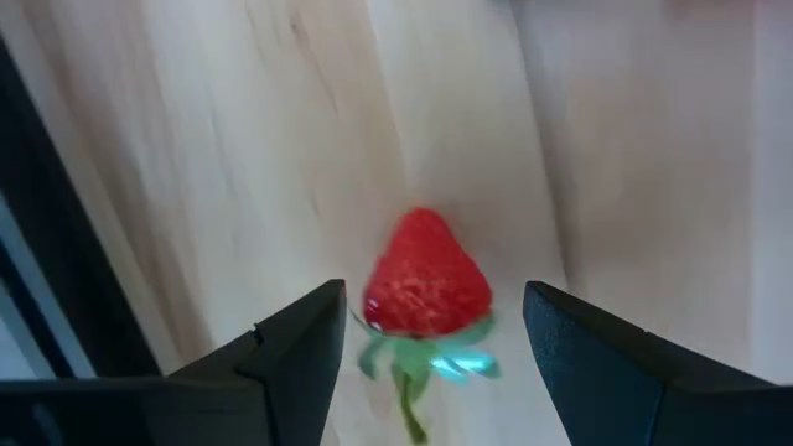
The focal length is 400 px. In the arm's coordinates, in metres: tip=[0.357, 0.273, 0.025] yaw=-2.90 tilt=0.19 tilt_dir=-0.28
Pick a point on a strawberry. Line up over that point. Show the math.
Strawberry: pixel (424, 288)
Going straight down, the gripper lands at: (437, 296)
Error right in the picture ≈ -0.002 m
Error up in the picture ≈ 0.007 m
Picture right, in the arm's axes = (cos(yaw), sin(yaw)) = (cos(-2.90), sin(-2.90)) = (-0.971, -0.239)
Picture up, in the arm's axes = (-sin(yaw), cos(yaw)) = (0.239, -0.971)
Move = error right × picture right + error up × picture up = -0.002 × (-0.971, -0.239) + 0.007 × (0.239, -0.971) = (0.004, -0.006) m
New position = tip + move = (0.357, 0.273) + (0.004, -0.006) = (0.361, 0.267) m
Length of the move = √(0.004² + (-0.006)²) = 0.007 m
Lined up to begin with (within 0.02 m)? 0.007 < 0.02, so yes
